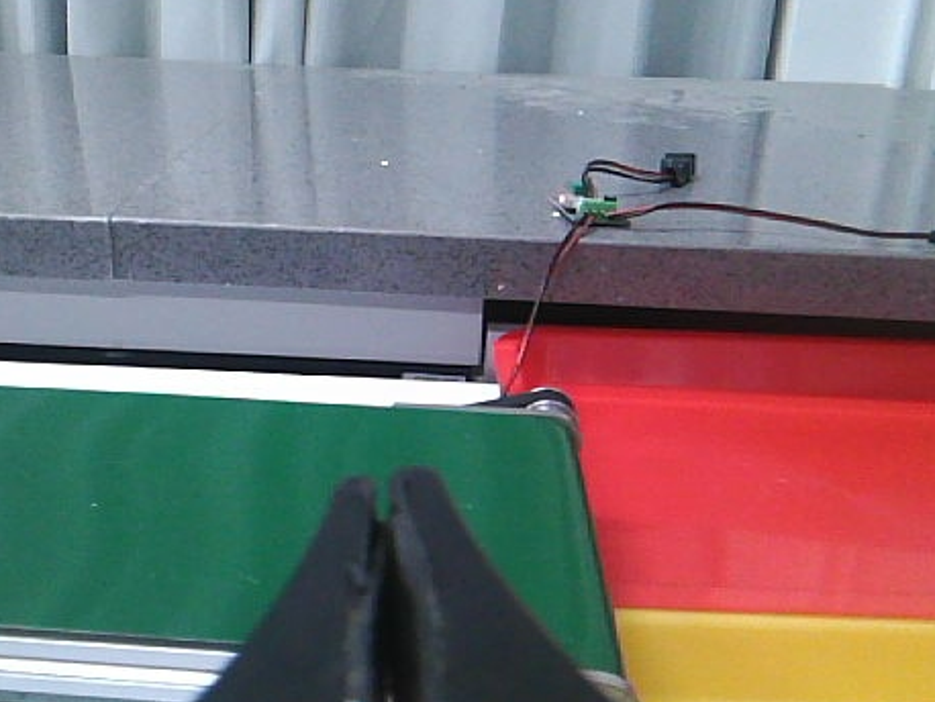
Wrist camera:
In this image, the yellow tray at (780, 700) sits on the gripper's right.
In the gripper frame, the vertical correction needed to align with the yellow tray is 19.9 cm down.
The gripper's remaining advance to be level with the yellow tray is 19.1 cm.
